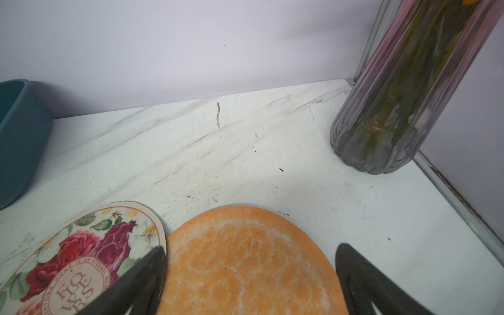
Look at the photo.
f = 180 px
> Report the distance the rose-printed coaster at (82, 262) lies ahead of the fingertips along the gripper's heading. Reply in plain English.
Along the tool axis, the rose-printed coaster at (82, 262) sits beyond the tool tip by 2.6 inches.
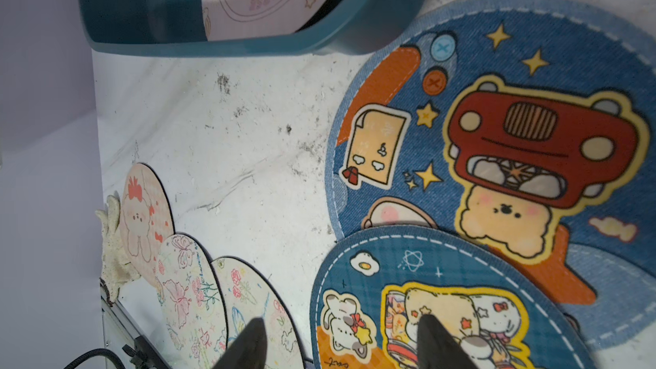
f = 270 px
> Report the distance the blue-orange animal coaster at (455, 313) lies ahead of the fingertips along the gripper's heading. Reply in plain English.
Along the tool axis, the blue-orange animal coaster at (455, 313) sits beyond the tool tip by 1.9 inches.
